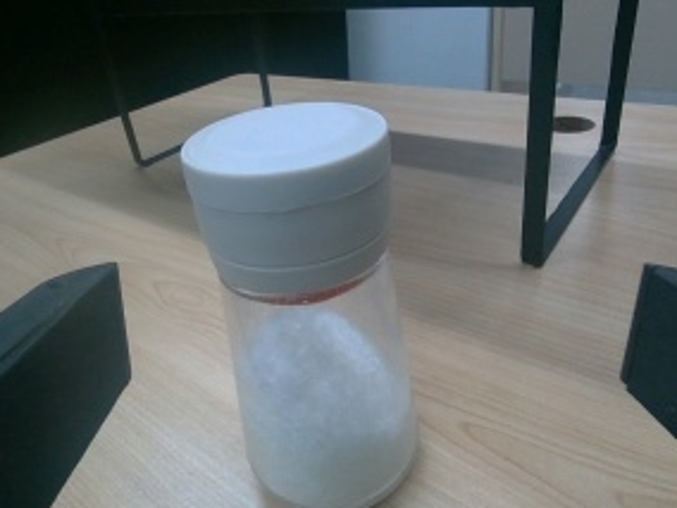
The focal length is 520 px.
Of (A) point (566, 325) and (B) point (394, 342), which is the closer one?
(B) point (394, 342)

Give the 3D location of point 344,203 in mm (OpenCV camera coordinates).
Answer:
(1, -12, 129)

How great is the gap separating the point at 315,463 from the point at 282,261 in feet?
0.26

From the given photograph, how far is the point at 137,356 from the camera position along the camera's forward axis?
0.935 ft

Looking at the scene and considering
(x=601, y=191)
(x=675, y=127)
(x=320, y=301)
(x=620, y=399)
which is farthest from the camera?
(x=675, y=127)

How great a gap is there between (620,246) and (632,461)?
0.540ft

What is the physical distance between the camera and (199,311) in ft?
1.04

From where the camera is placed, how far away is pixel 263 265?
5.37 inches

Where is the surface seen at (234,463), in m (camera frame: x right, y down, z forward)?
(-0.044, 0.089, 0.219)

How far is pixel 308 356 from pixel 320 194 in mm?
55

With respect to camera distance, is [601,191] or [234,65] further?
[234,65]

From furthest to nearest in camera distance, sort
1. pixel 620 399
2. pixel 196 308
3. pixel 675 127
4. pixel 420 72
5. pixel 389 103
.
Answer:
pixel 420 72 > pixel 389 103 > pixel 675 127 > pixel 196 308 > pixel 620 399

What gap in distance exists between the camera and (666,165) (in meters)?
0.42

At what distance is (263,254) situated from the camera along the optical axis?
13.4 centimetres

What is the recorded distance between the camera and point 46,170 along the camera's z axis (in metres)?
0.57

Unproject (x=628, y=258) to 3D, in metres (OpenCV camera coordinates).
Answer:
(0.175, 0.003, 0.316)

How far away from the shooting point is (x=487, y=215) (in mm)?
379

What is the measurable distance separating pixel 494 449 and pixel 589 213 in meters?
0.22

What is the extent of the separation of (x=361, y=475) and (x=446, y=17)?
1.66 metres

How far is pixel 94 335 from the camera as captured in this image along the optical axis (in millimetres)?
79

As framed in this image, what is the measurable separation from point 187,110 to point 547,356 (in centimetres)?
62.1

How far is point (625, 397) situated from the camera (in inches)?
8.98
